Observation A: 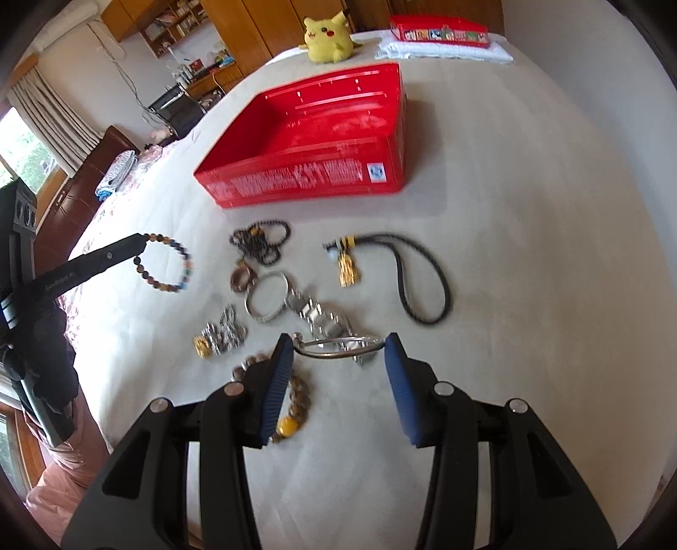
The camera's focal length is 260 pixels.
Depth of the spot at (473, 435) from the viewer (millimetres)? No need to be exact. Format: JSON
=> {"value_mm": 53}
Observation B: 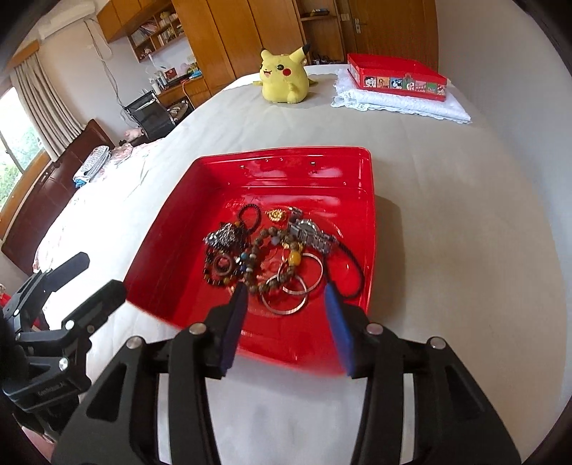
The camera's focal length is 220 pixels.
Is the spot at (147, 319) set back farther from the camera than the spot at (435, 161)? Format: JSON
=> {"value": false}
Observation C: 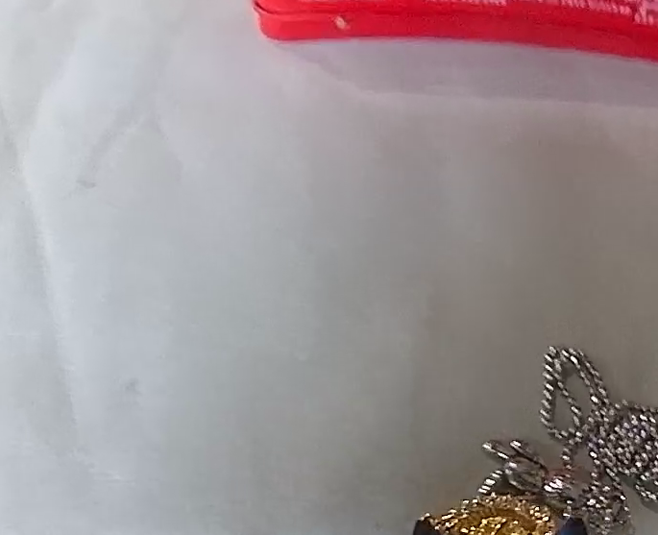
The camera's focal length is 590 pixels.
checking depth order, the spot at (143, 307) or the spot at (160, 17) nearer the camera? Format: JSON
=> {"value": "spot at (143, 307)"}
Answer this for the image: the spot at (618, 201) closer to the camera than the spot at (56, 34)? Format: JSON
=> {"value": true}
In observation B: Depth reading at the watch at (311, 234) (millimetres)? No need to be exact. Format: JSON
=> {"value_mm": 233}
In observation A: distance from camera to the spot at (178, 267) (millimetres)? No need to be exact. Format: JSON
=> {"value_mm": 298}
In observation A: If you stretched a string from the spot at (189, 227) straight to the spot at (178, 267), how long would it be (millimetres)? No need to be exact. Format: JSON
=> {"value_mm": 68}
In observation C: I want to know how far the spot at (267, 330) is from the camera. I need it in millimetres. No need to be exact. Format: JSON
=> {"value_mm": 152}
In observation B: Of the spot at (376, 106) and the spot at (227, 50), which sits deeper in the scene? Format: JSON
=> {"value": "spot at (227, 50)"}
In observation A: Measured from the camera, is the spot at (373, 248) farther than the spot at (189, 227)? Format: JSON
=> {"value": false}
